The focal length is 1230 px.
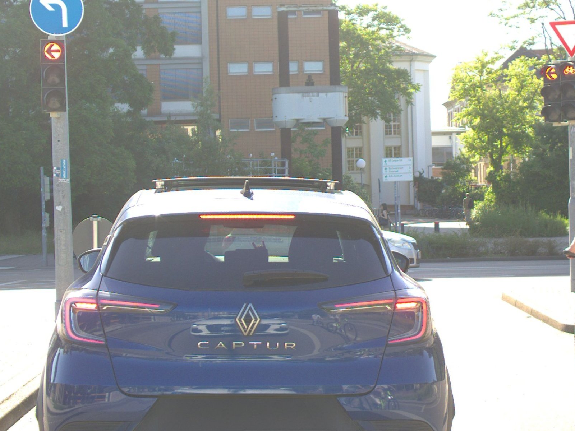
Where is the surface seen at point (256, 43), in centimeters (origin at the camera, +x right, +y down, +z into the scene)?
(-198, -1106, 7945)

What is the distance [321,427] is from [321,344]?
0.32 m

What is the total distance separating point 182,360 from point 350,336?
0.68 meters

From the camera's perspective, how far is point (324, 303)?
491 cm

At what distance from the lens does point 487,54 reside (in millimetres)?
79645

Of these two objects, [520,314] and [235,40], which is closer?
[520,314]

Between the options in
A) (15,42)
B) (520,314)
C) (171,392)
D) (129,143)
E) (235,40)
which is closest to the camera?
(171,392)

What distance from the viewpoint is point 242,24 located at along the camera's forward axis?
261 feet

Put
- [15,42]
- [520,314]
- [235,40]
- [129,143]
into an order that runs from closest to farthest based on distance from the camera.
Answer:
[520,314] < [15,42] < [129,143] < [235,40]

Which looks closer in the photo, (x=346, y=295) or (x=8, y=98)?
(x=346, y=295)

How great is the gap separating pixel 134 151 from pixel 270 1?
27.4 meters

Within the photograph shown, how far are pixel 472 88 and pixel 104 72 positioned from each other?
31.3m

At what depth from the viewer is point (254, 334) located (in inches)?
188

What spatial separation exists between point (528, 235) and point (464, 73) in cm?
4008

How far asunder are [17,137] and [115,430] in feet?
155

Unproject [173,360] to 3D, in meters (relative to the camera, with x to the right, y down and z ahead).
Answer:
(-0.45, 0.57, 4.88)

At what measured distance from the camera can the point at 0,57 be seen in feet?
166

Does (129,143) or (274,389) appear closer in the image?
(274,389)

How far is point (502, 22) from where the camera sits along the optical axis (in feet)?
235

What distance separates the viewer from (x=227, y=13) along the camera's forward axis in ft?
260

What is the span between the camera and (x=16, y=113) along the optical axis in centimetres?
5265

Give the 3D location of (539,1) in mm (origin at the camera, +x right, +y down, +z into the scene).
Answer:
(14224, -11992, 69384)

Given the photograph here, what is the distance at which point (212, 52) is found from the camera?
79.6m
